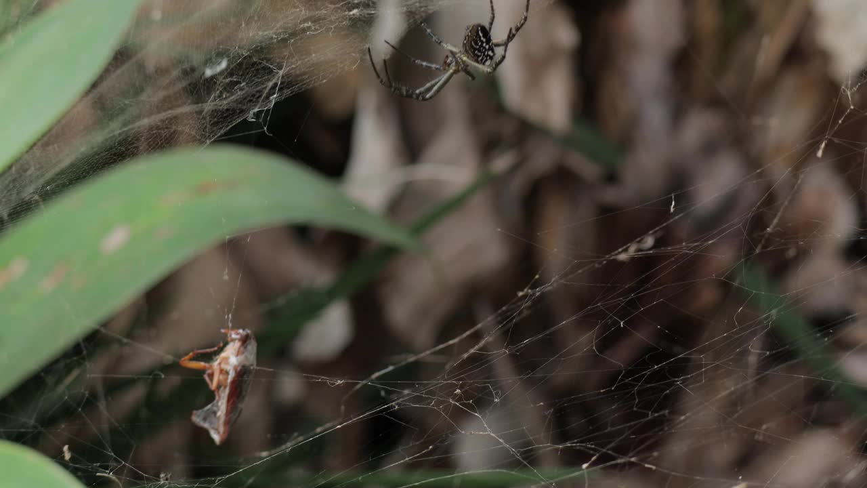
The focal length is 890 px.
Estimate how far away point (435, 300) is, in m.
0.225
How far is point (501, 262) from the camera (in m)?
0.225
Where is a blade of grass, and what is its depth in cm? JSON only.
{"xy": [280, 324], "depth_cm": 19.0}
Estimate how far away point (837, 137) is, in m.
0.220
